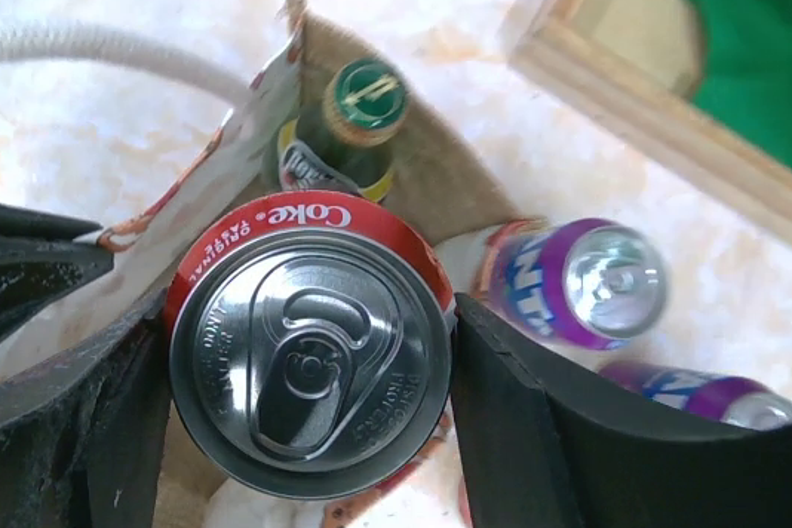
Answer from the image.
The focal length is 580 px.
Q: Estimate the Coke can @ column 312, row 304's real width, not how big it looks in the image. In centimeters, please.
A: My estimate is 5.5 centimeters.
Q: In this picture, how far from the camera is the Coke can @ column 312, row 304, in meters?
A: 0.115 meters, roughly.
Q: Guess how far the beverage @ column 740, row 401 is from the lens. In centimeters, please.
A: Looks like 27.4 centimeters.
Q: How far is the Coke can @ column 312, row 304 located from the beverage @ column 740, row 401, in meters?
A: They're about 0.263 meters apart.
